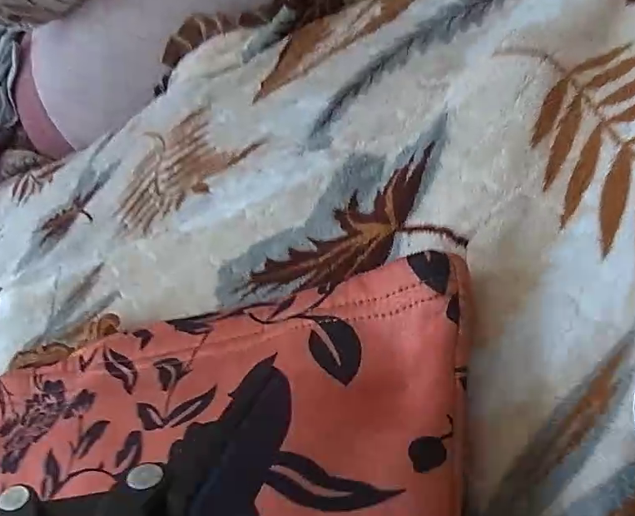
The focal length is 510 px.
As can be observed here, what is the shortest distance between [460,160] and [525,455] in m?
0.138

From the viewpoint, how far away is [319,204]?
278 millimetres

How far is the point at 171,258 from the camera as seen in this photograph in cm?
32.8

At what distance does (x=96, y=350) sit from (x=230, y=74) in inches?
11.94

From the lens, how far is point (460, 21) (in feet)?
1.064

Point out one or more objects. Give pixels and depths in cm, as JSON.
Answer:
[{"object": "garment", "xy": [324, 390], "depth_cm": 16.6}]

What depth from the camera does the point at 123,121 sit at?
24.11 inches

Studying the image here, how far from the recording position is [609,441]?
0.126 m

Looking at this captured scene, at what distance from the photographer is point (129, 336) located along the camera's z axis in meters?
0.261

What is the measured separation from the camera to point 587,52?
0.228 metres

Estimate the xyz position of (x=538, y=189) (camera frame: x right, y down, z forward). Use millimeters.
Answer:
(92, -29, 199)

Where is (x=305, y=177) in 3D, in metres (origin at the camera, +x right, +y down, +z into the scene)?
(-0.008, -0.047, 0.299)

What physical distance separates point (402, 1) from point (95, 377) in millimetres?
373

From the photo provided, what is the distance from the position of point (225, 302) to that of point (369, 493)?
0.162 m

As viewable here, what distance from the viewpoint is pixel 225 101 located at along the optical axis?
1.454ft

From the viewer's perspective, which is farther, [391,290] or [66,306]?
[66,306]

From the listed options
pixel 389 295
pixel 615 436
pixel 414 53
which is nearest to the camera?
pixel 615 436

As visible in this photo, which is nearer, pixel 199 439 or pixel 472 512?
pixel 199 439
